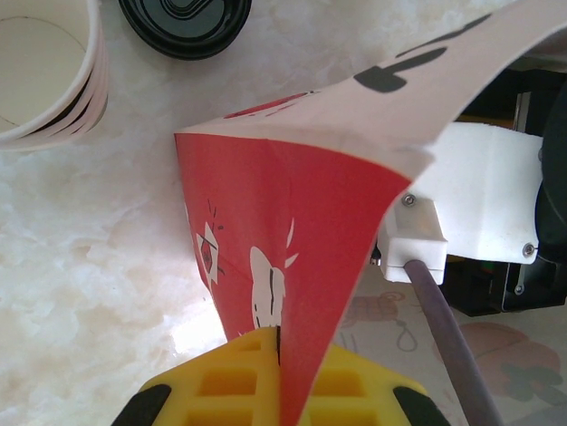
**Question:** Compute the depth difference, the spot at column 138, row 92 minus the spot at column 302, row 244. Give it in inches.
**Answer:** ~7.5 inches

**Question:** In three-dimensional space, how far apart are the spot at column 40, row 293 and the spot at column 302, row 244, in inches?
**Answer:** ~10.5 inches

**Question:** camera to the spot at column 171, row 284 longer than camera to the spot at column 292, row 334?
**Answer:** yes

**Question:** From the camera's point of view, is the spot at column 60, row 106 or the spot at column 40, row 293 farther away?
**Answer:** the spot at column 40, row 293

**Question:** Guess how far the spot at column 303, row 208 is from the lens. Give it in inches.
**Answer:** ~2.9 inches

